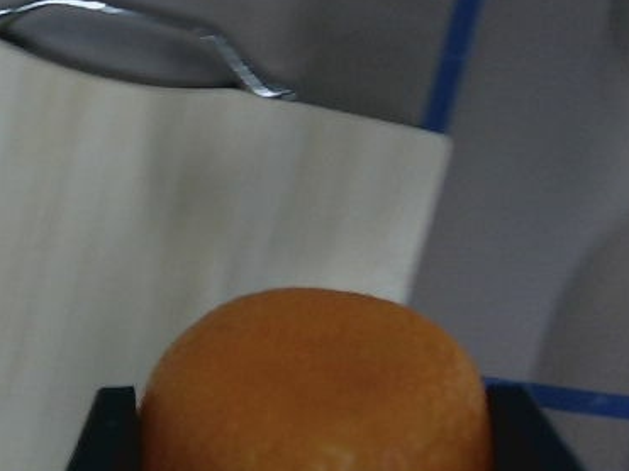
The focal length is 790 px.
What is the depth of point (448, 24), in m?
0.28
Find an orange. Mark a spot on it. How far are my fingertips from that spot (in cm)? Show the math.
Where the fingertips would meet: at (306, 423), depth ≈ 16.0 cm
Orange: at (314, 417), depth ≈ 13.2 cm
Forward = object depth − fingertip depth = 13.2 − 16.0 = -2.8 cm
Right of the fingertips ≈ -0.1 cm
Down from the fingertips ≈ -1.1 cm
Total distance = √(forward² + right² + down²) = √((-2.8)² + (-0.1)² + (-1.1)²) = 3.0 cm
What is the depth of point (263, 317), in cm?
15.6
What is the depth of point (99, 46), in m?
0.26
